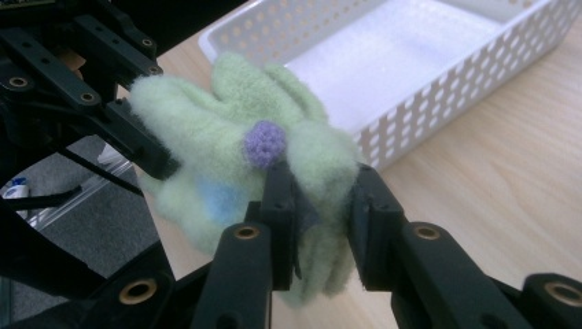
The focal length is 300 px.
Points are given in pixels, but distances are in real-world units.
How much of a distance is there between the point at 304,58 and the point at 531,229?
0.929 feet

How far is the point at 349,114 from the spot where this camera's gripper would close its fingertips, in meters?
0.203

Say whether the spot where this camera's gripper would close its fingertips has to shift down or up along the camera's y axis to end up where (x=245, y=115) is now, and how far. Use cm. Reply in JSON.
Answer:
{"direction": "up", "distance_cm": 2.3}

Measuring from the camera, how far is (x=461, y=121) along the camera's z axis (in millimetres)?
259

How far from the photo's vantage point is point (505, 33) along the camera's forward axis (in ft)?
0.658

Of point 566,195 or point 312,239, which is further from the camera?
point 566,195

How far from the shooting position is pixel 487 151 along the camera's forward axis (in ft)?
0.782

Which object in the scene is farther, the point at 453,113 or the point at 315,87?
the point at 315,87

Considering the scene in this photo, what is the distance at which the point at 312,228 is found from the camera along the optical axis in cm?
9.0

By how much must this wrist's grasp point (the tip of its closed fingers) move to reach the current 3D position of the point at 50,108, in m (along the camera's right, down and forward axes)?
(-0.109, -0.030, 0.011)

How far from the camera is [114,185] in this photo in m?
1.282

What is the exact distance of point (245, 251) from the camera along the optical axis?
62 millimetres

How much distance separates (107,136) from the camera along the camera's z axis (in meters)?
0.127

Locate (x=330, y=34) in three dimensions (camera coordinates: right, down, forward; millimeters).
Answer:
(50, -163, 375)

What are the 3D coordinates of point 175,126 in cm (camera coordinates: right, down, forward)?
(-3.8, -1.2, 9.8)

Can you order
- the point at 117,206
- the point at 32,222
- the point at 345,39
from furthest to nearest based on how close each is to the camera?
the point at 32,222 → the point at 117,206 → the point at 345,39

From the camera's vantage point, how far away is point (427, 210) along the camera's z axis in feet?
0.744

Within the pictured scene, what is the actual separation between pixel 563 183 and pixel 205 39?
0.322 metres

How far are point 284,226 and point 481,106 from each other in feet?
0.868

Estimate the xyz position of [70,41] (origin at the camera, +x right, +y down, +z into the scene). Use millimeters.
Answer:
(-114, -64, 154)

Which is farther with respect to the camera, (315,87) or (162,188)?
(315,87)

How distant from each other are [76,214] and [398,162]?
4.710ft

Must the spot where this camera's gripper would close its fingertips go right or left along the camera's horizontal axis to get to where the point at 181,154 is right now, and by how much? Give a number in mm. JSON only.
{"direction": "left", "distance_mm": 45}

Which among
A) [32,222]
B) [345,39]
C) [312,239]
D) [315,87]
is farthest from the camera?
[32,222]

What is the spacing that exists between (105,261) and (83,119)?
1.193 meters

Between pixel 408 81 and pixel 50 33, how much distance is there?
11.25 inches

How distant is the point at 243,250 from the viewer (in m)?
0.062
